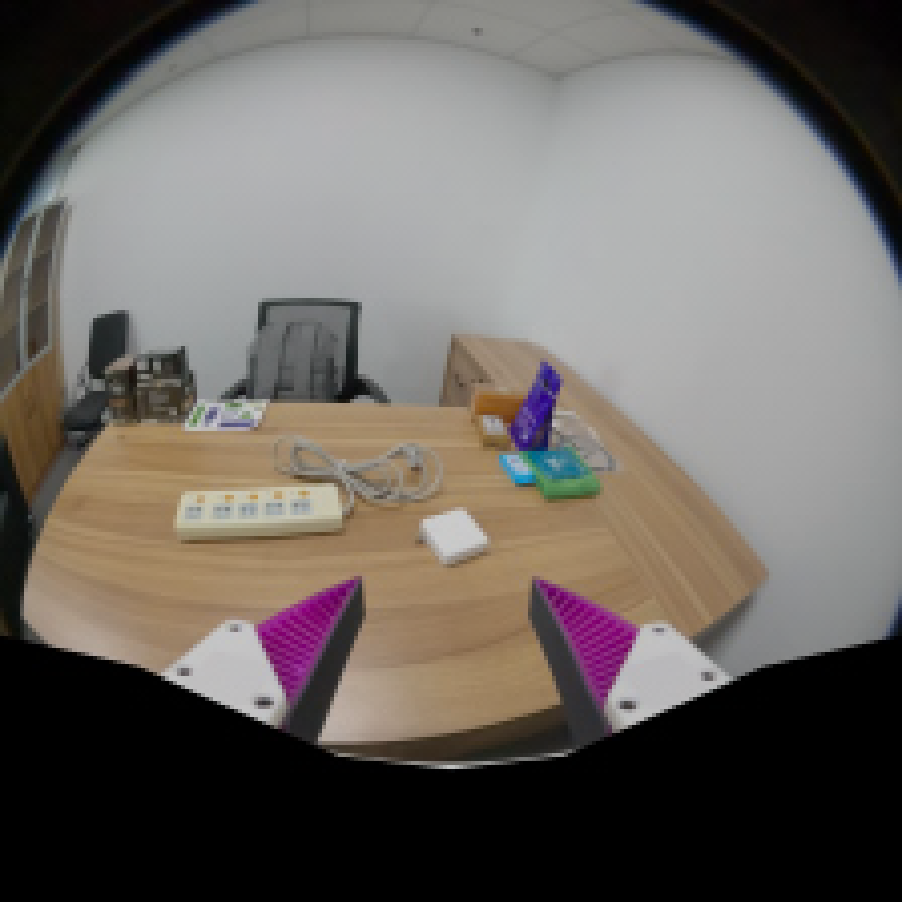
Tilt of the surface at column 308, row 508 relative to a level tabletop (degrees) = 3
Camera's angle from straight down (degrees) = 58
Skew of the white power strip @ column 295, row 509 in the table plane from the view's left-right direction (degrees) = 22
